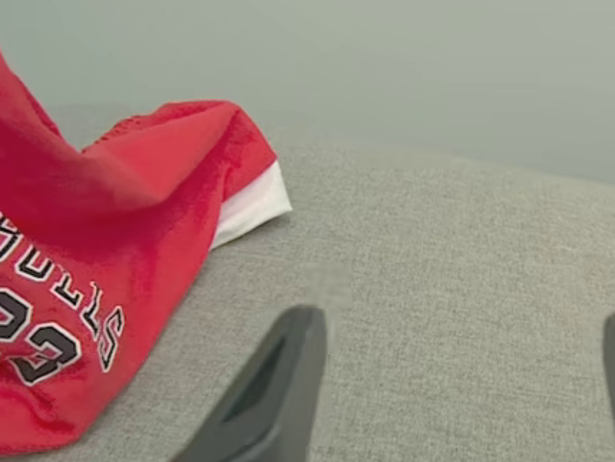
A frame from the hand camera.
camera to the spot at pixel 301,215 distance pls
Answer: 14.3 in
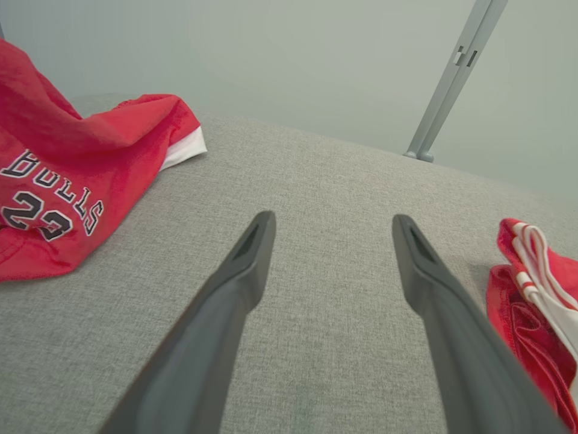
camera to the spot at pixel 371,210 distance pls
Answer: 11.2 in
